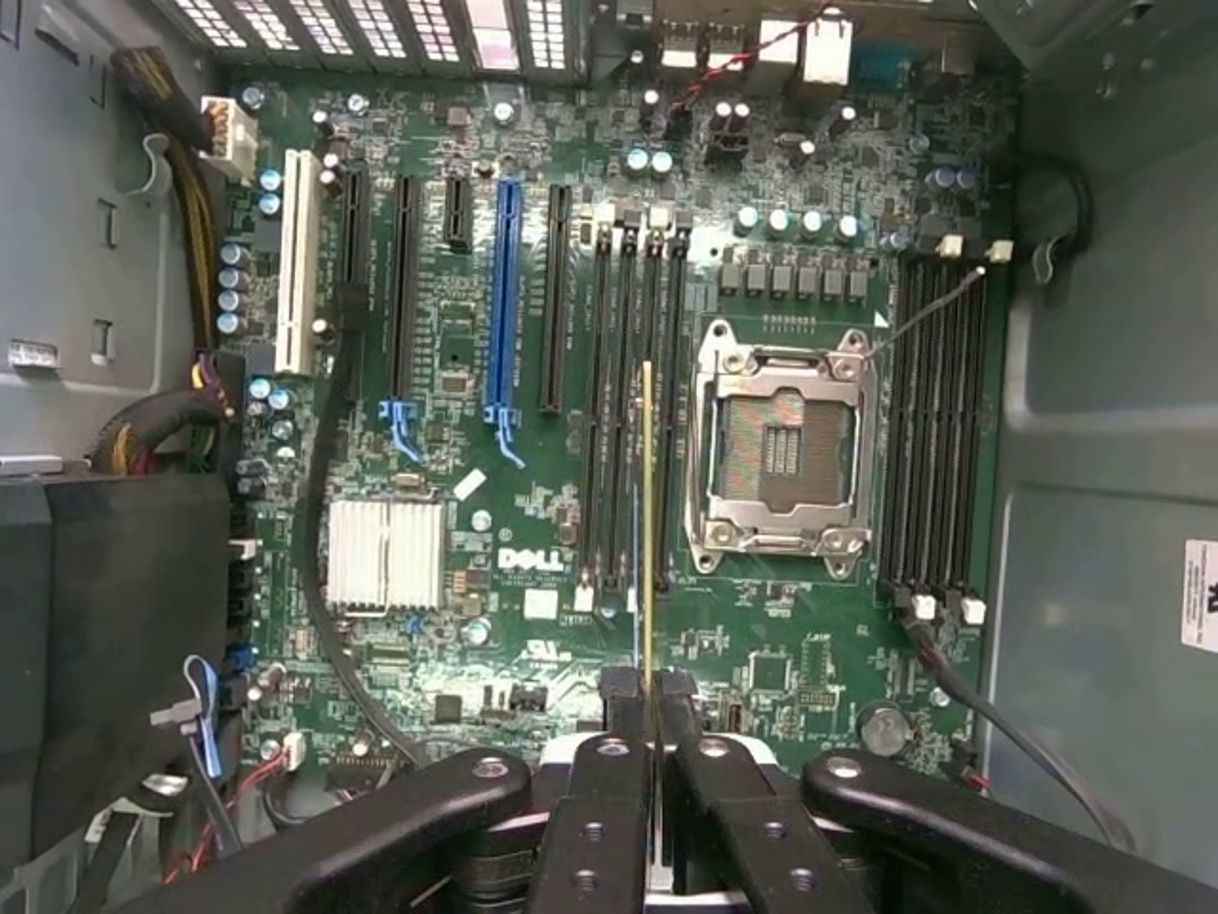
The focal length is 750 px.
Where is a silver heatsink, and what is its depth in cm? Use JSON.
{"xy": [387, 553], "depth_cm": 30.0}
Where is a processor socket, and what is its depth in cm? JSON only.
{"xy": [783, 448], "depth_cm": 30.6}
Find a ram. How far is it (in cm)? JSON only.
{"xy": [670, 419], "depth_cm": 30.6}
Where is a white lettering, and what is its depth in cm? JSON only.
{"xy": [526, 556], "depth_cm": 30.7}
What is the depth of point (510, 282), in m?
0.300
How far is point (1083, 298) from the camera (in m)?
0.271
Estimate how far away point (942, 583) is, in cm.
30.8
